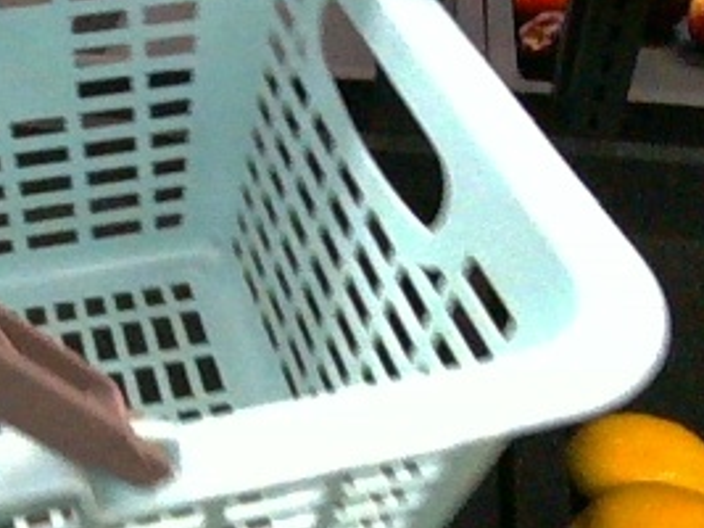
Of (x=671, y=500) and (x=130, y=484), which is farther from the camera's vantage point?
(x=671, y=500)

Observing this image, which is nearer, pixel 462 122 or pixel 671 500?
pixel 462 122

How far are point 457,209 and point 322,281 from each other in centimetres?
11.2

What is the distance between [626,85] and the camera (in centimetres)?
85.5

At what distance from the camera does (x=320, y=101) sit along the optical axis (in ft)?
1.221

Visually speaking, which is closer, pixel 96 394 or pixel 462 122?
pixel 96 394

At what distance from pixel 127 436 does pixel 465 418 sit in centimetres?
6.8

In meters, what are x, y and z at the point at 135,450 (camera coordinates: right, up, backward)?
(-0.039, -0.034, -0.187)

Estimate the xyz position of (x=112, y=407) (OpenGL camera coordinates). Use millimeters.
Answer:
(-43, -26, -186)

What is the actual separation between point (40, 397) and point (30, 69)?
0.267m

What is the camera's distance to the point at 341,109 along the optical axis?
1.168 feet

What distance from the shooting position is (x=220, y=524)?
0.785ft

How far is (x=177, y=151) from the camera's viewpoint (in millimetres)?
462

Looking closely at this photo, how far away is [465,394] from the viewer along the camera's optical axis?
218 millimetres

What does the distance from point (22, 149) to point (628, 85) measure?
1.828 ft

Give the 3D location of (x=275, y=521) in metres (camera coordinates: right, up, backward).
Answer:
(-0.019, -0.062, -0.251)

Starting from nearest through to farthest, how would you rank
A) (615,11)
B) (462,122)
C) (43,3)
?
(462,122)
(43,3)
(615,11)

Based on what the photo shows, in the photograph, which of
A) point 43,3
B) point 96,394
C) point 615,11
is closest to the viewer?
point 96,394

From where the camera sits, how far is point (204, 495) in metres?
0.195

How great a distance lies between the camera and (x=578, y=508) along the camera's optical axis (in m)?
0.605

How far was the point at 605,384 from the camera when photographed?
0.732 feet

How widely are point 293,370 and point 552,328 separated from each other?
196 millimetres

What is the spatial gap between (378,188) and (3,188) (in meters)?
0.194
